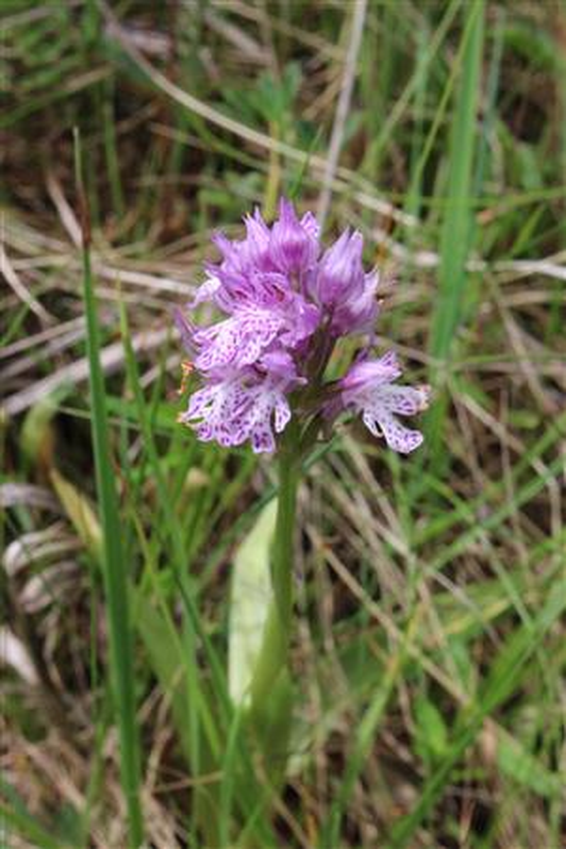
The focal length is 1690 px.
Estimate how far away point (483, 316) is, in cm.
33.2
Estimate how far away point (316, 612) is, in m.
0.296
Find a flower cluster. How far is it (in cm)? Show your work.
Location: (289, 338)
Edges: (246, 219), (327, 423)
Span in pixels = √((327 - 246)² + (423 - 219)²) = 219 px
Physical span ≈ 2.7 cm
Depth = focal length × physical span / span in pixels = 1690 × 2.7 / 219 = 20.8 cm
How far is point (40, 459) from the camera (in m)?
0.295
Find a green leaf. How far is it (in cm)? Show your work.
Location: (249, 602)
Edges: (236, 704), (270, 502)
Span in pixels = √((270 - 236)² + (704 - 502)²) = 205 px
Physical span ≈ 3.2 cm
Depth = focal length × physical span / span in pixels = 1690 × 3.2 / 205 = 26.4 cm
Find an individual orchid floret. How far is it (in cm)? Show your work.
Location: (240, 410)
Edges: (180, 416), (289, 408)
Span in pixels = √((289 - 180)² + (416 - 408)²) = 109 px
Physical span ≈ 1.3 cm
Depth = focal length × physical span / span in pixels = 1690 × 1.3 / 109 = 20.2 cm
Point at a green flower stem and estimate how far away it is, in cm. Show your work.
Location: (280, 583)
Edges: (265, 712), (295, 434)
Span in pixels = √((295 - 265)² + (712 - 434)²) = 280 px
Physical span ≈ 3.8 cm
Depth = focal length × physical span / span in pixels = 1690 × 3.8 / 280 = 22.9 cm
